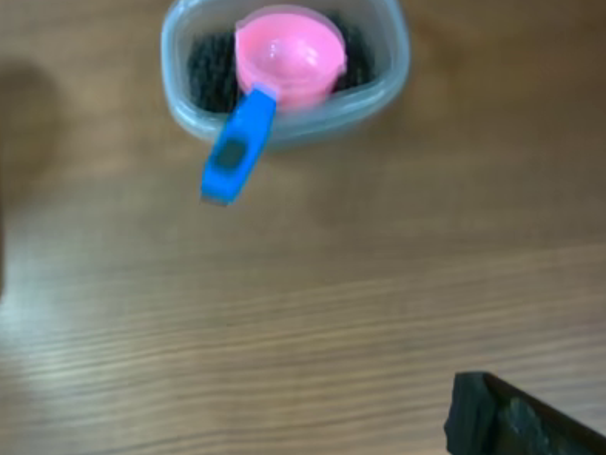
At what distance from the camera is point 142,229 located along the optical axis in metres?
0.369

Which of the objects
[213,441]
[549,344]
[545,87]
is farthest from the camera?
[545,87]

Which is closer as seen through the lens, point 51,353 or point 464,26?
point 51,353

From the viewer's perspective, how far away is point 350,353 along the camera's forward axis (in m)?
0.351

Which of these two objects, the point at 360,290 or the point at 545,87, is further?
the point at 545,87

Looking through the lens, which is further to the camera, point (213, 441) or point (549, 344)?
point (549, 344)

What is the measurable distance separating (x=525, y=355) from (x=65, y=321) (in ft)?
1.042

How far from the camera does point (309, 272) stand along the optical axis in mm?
364

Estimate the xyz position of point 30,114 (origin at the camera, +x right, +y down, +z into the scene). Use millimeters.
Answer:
(-232, -96, 392)

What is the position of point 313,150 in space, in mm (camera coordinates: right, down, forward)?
(7, -59, 388)

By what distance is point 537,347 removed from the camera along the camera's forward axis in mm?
355

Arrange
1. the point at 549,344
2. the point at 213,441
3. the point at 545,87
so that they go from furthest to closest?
the point at 545,87, the point at 549,344, the point at 213,441

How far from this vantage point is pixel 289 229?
37.2cm

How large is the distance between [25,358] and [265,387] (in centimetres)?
17.7

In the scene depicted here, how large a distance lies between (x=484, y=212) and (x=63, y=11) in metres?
0.391

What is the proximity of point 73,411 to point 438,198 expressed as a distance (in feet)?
0.990

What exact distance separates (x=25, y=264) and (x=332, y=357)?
24.0cm

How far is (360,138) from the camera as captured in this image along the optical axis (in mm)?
391

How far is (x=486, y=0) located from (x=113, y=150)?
32.5cm

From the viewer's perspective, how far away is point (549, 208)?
0.380 metres

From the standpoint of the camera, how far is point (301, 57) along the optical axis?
0.359 m

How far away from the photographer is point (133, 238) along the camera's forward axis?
1.204 feet

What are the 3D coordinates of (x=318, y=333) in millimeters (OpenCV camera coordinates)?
(9, 73, 353)
